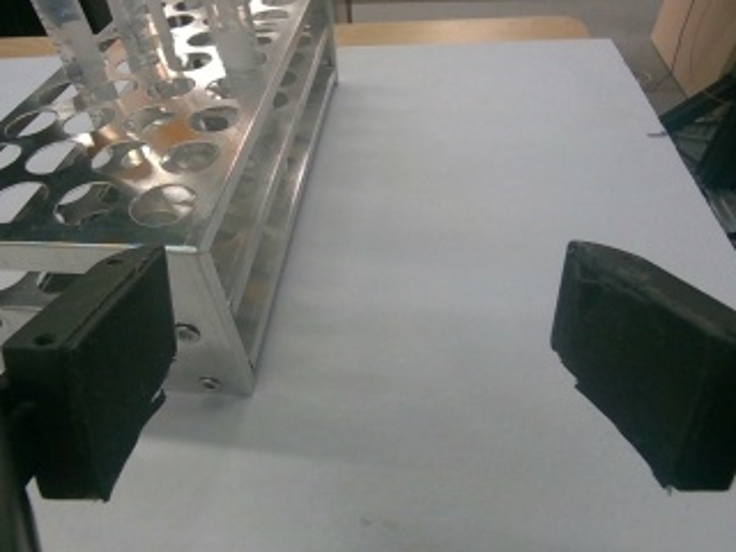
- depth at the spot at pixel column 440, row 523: 14.8 cm
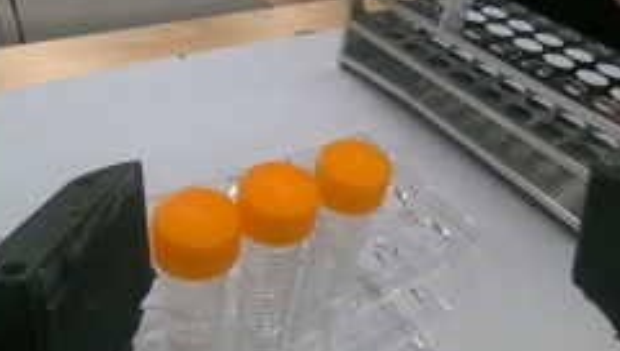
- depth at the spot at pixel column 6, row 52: 45.1 cm
